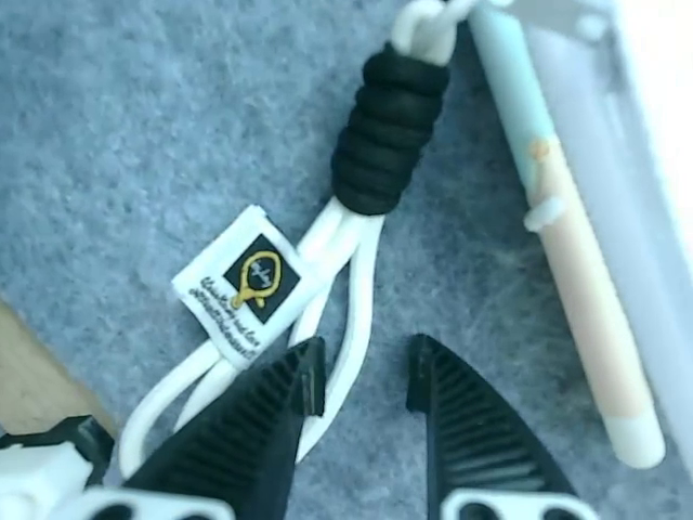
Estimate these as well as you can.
Given 6 centimetres, is the white tag at 240,280 nearer the camera than that? Reply YES or NO.
NO.

Checking: how far is the black wrap at 390,124 from my camera right now in centimeters? No need to be exact.
Approximately 10 centimetres.

Not the pixel distance, the real one: how far is the black wrap at 390,124 from point 352,485 in centimeters? No need to be exact.
Approximately 9 centimetres.

Next: point 387,493 or point 606,309, which is closer to the camera?
Point 606,309.

Camera-to-point 374,249 range in centimeters? No need to be exact.
Approximately 12 centimetres.

Could you estimate how far point 44,36 is from the camera in centimeters? No need to be exact.
Approximately 11 centimetres.

